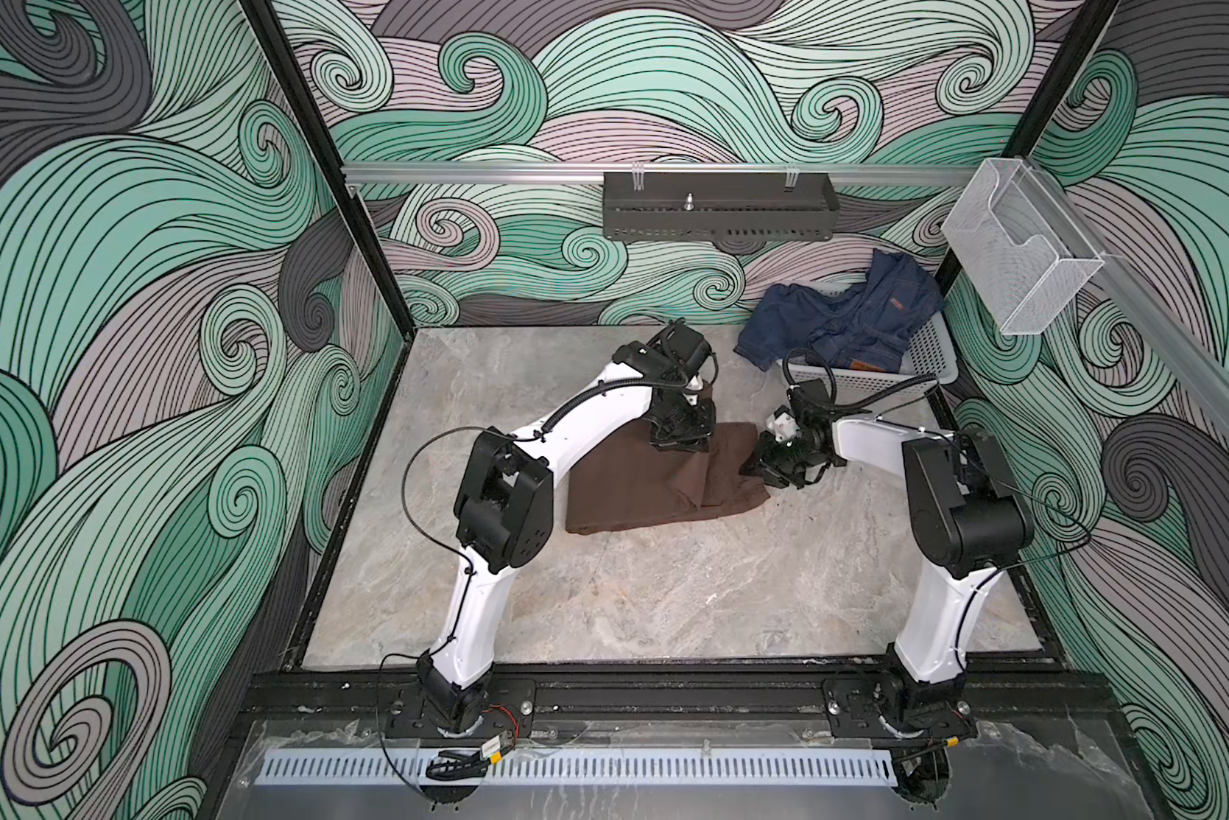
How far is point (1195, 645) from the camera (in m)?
0.664
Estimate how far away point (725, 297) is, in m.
1.247
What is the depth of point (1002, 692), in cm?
77.9
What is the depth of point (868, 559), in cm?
89.7
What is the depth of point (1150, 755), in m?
0.716
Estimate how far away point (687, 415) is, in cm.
78.1
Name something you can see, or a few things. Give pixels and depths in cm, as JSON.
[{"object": "navy blue trousers", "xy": [898, 292], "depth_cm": 114.2}, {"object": "white slotted cable duct", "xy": [848, 766], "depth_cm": 71.5}, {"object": "black base rail", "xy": [289, 698], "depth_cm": 76.2}]
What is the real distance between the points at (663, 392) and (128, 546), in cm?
62.5
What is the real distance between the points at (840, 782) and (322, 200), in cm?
122.3
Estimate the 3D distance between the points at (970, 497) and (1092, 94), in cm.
70.9
